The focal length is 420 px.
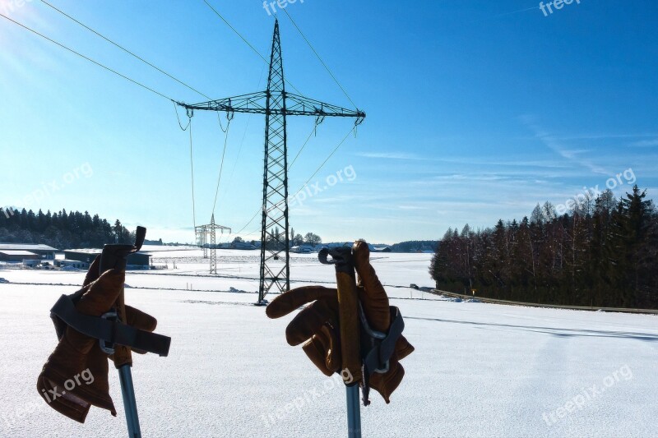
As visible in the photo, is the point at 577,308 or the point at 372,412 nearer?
the point at 372,412

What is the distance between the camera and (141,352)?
1.49 meters

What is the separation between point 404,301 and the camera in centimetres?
2034

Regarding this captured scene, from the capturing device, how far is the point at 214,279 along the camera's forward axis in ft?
134

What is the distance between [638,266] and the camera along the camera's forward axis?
32.6 metres

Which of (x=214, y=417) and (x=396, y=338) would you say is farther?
(x=214, y=417)

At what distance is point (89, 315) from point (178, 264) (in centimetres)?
8159

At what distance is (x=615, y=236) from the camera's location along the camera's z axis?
34.3 m

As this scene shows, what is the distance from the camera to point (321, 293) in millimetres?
1475

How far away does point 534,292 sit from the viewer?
40.0m

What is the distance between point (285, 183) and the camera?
17.9 m

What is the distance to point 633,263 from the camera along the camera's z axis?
3306 centimetres

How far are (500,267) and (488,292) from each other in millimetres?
4425

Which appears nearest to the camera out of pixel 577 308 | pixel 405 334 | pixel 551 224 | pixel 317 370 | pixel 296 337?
pixel 296 337

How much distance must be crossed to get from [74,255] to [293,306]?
8476cm

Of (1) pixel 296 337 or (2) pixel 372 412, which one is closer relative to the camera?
(1) pixel 296 337

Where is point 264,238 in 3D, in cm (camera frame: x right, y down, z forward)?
(-279, 85, 1839)

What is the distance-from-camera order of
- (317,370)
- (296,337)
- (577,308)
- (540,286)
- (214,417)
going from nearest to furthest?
(296,337) < (214,417) < (317,370) < (577,308) < (540,286)

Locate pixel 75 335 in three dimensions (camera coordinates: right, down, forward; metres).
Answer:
(-0.85, 0.39, 1.42)

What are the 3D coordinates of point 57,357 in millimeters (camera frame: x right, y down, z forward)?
(-895, 455, 1398)

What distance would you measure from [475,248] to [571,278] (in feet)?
74.4

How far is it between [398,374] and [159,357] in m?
3.54

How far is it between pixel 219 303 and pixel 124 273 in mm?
14511
